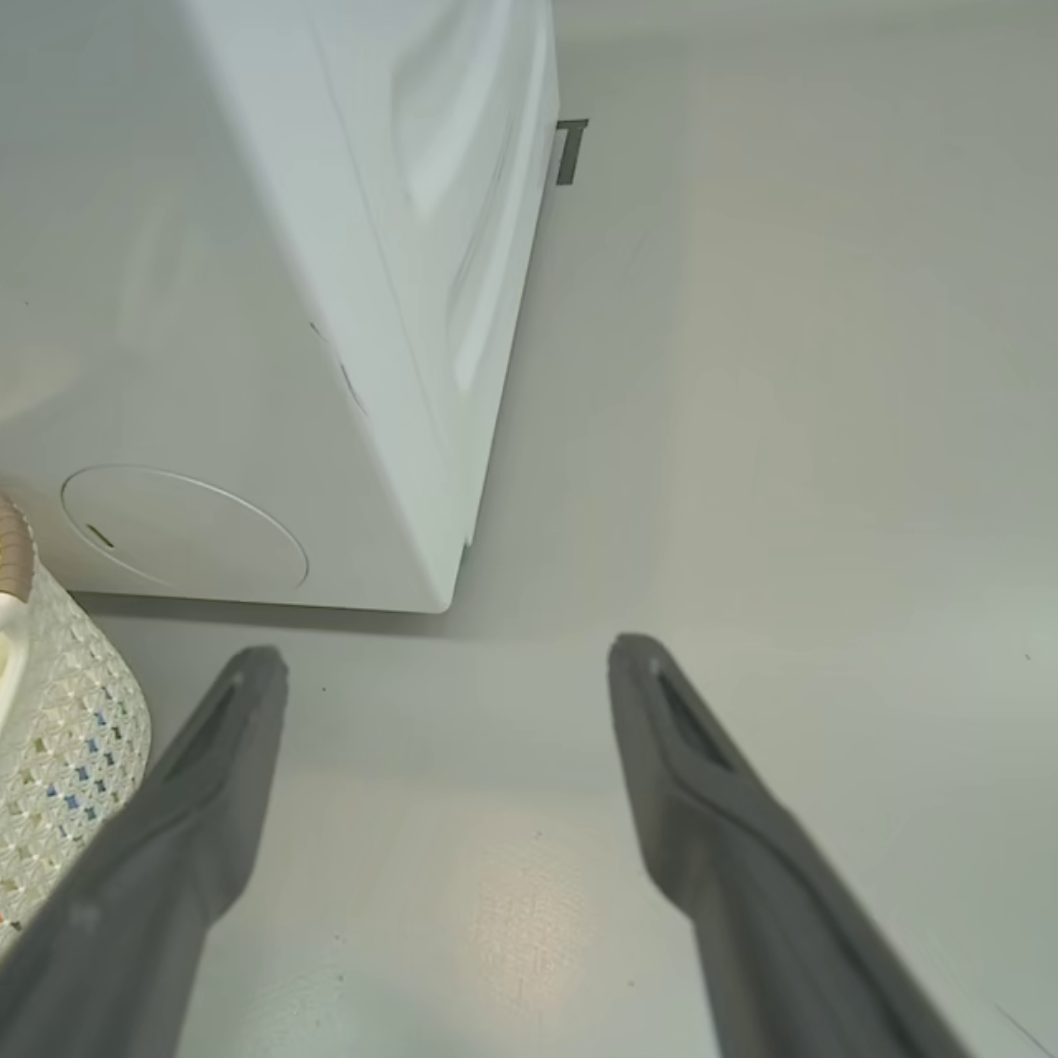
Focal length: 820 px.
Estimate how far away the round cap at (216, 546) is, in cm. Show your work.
Real size ≈ 10.2 cm
Edges: (64, 487), (301, 579)
Size in the image = √((301 − 64)² + (579 − 487)²) = 254 px
Depth = focal length × real size ÷ size in the image = 820 × 10.2 ÷ 254 = 32.9 cm
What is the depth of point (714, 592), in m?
0.373
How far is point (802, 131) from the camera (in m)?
0.540
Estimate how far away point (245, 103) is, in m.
0.180
